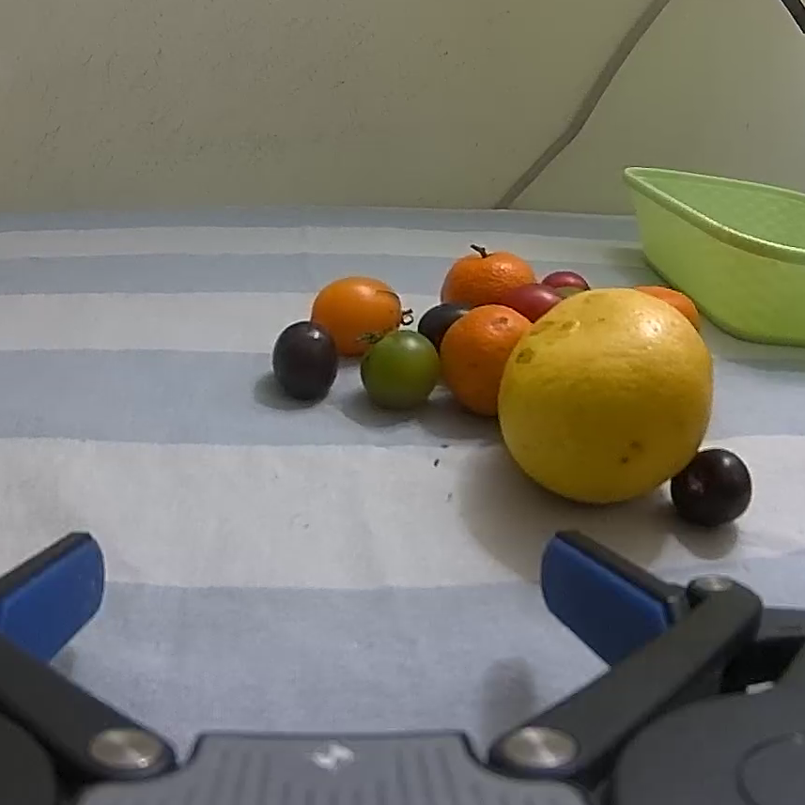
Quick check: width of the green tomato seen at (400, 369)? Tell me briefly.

Measured across, the green tomato seen at (400, 369) comes to 2.6cm.

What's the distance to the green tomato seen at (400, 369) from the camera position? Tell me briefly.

Looking through the camera, the green tomato seen at (400, 369) is about 24.0cm away.

